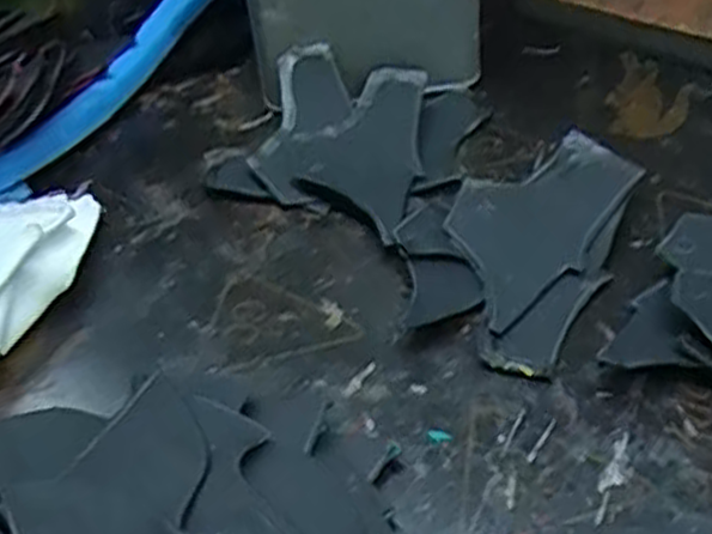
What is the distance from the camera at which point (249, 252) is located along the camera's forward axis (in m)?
0.530

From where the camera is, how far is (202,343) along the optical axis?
1.595 ft

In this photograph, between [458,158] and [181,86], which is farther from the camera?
[181,86]

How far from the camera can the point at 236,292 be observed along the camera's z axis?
50.9 cm

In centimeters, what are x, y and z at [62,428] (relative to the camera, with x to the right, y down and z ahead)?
(-12.5, 6.9, 39.2)

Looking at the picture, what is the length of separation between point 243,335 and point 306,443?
101 millimetres

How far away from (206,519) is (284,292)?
17.2 cm

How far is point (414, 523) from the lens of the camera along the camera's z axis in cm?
39.4

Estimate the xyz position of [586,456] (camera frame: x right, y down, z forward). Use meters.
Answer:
(0.105, 0.086, 0.410)

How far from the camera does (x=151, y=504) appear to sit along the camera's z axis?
35.6 cm

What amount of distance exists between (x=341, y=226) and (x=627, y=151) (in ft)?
0.609

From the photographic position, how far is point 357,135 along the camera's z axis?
0.570m

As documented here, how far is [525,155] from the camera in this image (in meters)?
0.570

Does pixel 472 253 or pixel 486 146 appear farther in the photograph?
pixel 486 146

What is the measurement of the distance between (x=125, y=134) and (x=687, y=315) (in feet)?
1.266

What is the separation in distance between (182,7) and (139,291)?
9.79 inches

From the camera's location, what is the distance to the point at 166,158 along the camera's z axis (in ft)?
1.970

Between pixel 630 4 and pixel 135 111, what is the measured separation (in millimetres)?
354

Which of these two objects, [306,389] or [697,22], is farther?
[697,22]

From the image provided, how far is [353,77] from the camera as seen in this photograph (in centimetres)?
58.1

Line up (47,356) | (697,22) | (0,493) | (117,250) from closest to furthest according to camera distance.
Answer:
(0,493) < (47,356) < (117,250) < (697,22)

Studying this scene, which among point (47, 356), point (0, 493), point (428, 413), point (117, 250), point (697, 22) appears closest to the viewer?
point (0, 493)

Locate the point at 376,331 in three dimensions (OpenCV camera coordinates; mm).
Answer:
(11, 34, 475)
